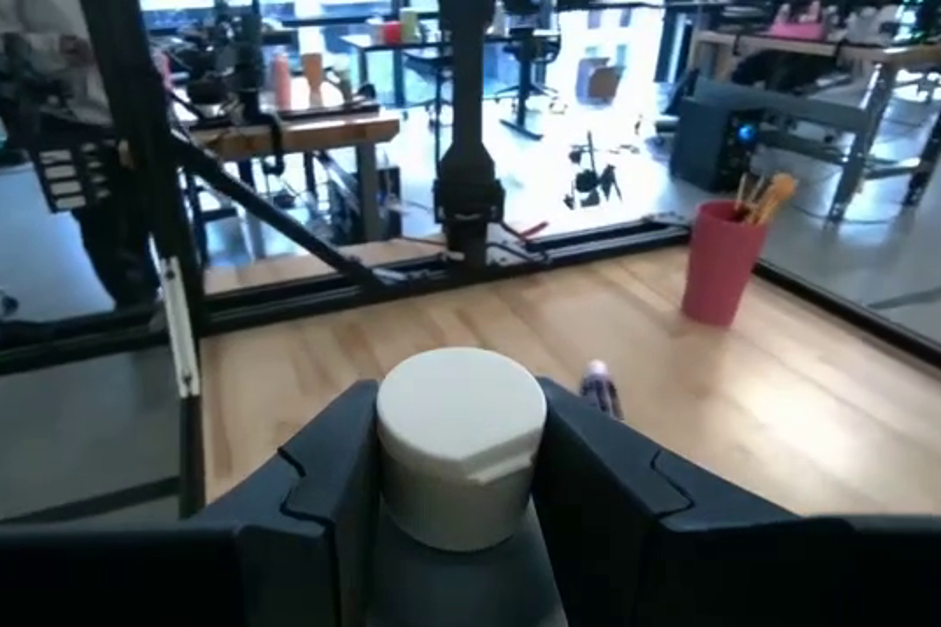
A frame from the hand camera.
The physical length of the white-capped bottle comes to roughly 3 cm.
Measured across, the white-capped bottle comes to 2 cm.
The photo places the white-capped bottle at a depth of 8 cm.
